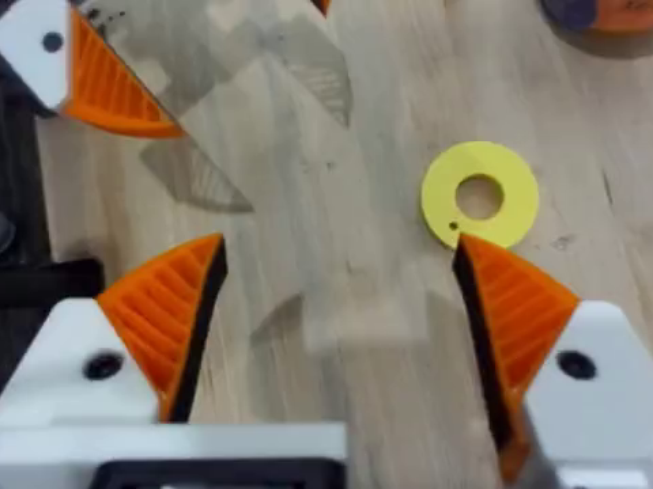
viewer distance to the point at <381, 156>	0.411 m.
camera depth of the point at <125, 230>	0.418 m.
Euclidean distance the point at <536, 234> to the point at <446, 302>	0.090 m.
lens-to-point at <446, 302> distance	0.390 m.
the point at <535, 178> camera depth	0.400 m.
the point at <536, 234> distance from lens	0.393 m.
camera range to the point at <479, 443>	0.374 m.
